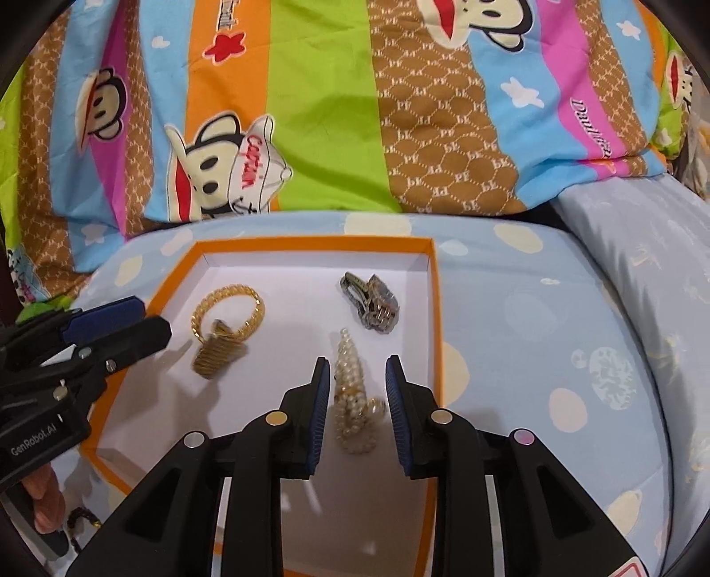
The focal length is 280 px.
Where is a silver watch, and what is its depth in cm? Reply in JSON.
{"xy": [372, 301], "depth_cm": 17.3}
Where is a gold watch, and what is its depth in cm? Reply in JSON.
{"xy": [217, 351], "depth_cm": 15.7}
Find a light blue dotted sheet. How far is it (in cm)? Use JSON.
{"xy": [533, 333], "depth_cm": 15.5}
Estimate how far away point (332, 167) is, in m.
0.30
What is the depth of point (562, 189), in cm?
22.5
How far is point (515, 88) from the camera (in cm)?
24.6
